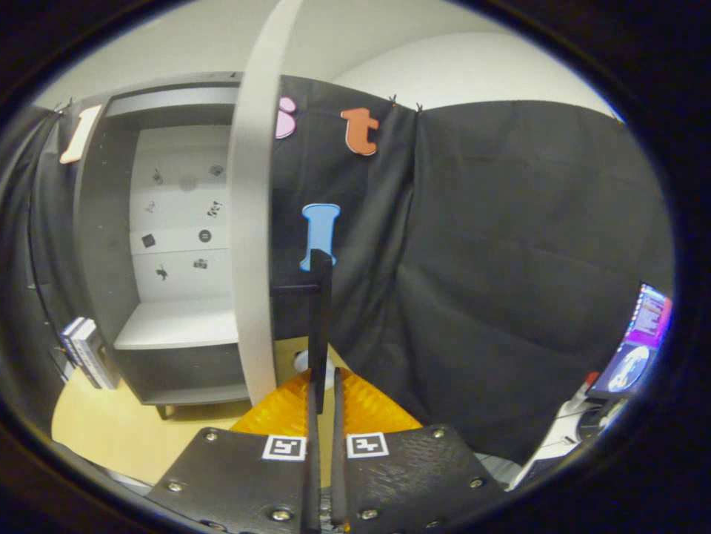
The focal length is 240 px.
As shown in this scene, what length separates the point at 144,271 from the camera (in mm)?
505

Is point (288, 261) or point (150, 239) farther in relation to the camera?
point (288, 261)

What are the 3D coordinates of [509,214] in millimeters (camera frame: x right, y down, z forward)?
(518, -201, 673)

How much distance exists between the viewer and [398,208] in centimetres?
106.7

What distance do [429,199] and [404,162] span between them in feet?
0.744

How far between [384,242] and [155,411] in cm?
117.0

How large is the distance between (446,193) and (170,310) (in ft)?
3.423

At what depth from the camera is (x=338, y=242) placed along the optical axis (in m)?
1.014

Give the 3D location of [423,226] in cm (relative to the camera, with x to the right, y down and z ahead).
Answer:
(29.5, -19.9, 101.1)

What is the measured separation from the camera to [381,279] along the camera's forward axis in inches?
45.43

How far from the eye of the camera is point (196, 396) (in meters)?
0.431

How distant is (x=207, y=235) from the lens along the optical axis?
59.7cm

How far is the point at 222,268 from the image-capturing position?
2.101 ft

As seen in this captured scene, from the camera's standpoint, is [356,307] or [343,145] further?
[356,307]

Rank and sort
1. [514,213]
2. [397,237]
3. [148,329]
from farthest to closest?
[397,237]
[514,213]
[148,329]

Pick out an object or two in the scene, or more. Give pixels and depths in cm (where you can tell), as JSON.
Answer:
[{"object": "grey cabinet", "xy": [98, 245]}, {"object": "black vertical handle", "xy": [321, 297]}, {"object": "pale shelf", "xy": [177, 322], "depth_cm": 45.7}, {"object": "wooden table", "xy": [106, 431]}, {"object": "lit monitor", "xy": [643, 341]}]

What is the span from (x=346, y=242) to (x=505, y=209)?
0.655m

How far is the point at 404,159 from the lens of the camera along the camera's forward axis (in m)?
0.978
